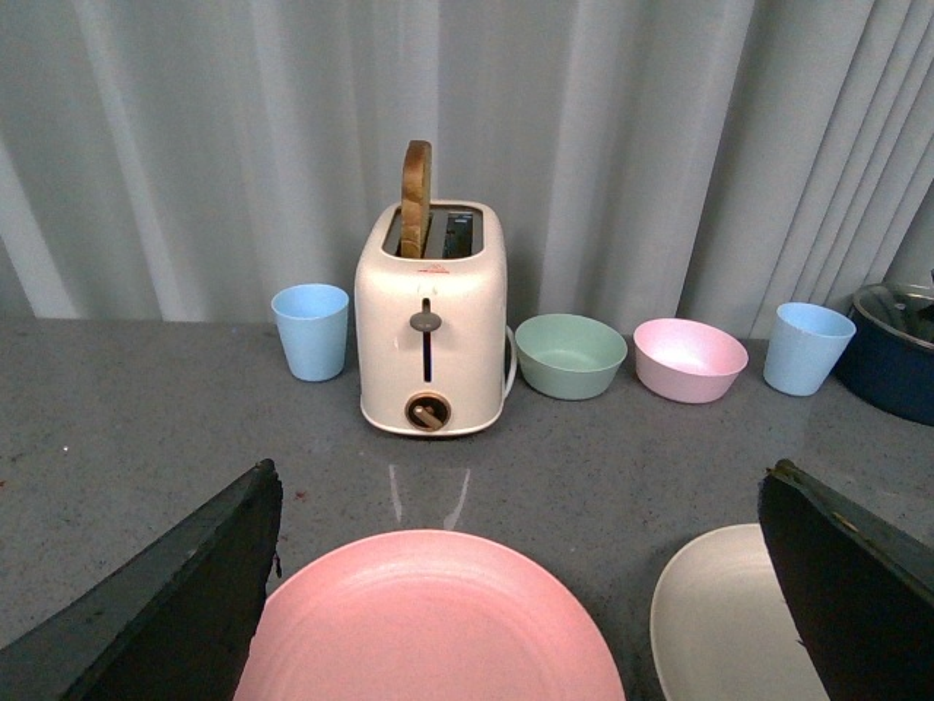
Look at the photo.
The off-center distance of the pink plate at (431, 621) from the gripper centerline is 32 mm left.
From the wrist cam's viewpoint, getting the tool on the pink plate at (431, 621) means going down.
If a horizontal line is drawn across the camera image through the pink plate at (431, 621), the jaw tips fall above it.
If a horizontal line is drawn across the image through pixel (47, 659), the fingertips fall above it.
